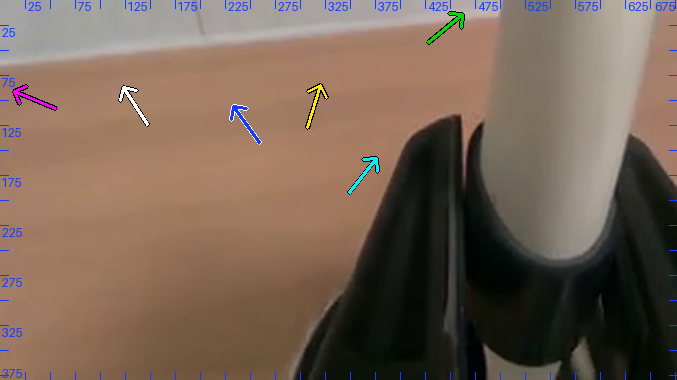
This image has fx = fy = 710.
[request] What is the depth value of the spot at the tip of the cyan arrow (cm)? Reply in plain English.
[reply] It's about 54.2 centimetres away.
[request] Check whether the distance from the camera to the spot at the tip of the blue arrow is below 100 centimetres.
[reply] Yep.
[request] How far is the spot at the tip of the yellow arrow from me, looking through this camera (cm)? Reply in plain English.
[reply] It's about 61.5 centimetres away.
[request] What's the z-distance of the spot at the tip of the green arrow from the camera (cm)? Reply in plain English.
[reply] About 71.0 centimetres.
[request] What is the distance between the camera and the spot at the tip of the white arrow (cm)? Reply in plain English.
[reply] Depth: 62.3 centimetres.
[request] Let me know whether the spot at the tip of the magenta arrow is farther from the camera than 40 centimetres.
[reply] Yep.
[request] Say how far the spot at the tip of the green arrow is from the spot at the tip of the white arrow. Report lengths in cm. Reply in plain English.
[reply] roughly 32.4 centimetres
